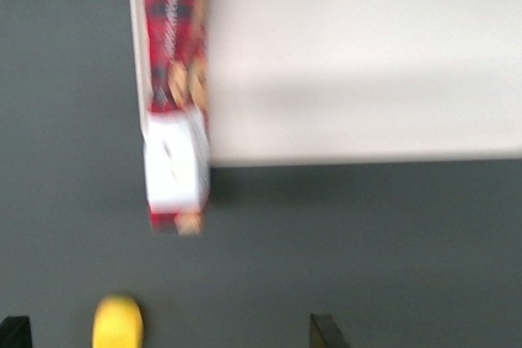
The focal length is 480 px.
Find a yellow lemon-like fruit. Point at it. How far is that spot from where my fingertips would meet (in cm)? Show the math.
Where the fingertips would meet: pixel (167, 316), depth ~ 16.3 cm
Yellow lemon-like fruit: pixel (118, 337), depth ~ 48.9 cm
Ahead = object depth - fingertip depth = 48.9 - 16.3 = 32.6 cm
Right of the fingertips ~ -7.4 cm
Down from the fingertips ~ 12.6 cm
Total distance = sqrt(ahead**2 + right**2 + down**2) = sqrt(32.6**2 + (-7.4)**2 + 12.6**2) = 35.7 cm
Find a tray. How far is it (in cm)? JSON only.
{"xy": [396, 23], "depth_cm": 41.8}
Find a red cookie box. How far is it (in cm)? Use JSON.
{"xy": [177, 71], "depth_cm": 37.3}
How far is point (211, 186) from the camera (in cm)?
47.3
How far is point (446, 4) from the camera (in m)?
0.411
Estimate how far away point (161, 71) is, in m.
0.371
